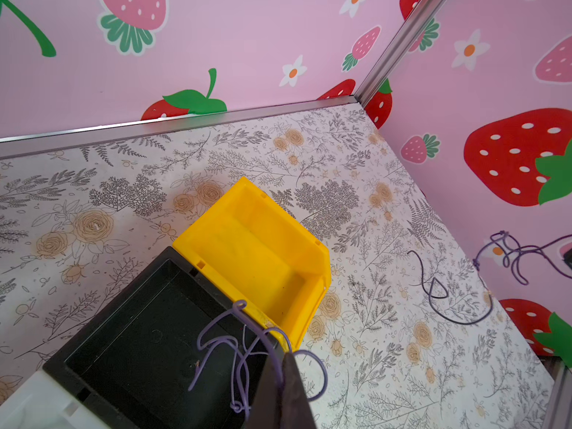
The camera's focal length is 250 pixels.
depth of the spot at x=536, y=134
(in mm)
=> Approximately 466 mm.
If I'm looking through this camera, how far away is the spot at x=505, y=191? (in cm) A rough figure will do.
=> Its depth is about 52 cm.
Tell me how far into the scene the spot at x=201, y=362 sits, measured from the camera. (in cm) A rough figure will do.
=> Its depth is about 27 cm.
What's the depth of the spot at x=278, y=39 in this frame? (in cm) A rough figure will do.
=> 42 cm or so.
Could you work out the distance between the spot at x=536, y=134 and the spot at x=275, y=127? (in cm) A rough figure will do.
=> I get 48 cm.
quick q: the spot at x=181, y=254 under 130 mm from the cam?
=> nope
